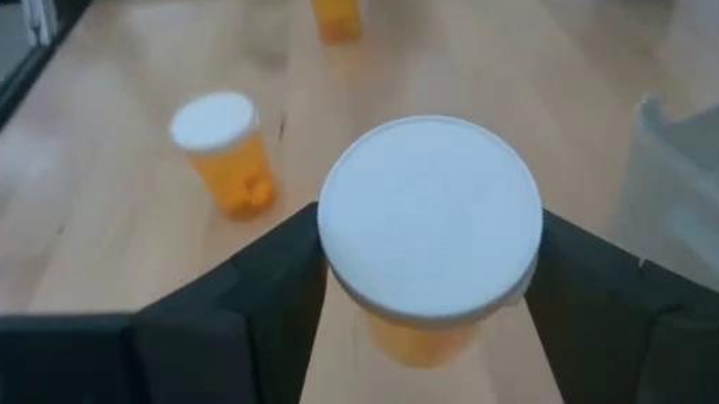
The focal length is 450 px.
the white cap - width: 5 cm.
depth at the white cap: 9 cm.
